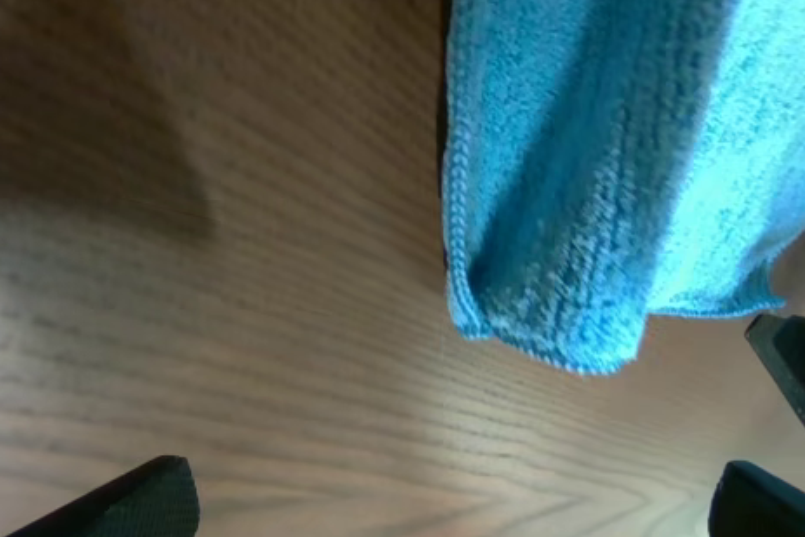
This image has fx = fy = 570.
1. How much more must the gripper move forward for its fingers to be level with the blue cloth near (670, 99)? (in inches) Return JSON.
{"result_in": 2.1}
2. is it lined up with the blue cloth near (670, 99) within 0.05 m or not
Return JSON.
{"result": false}
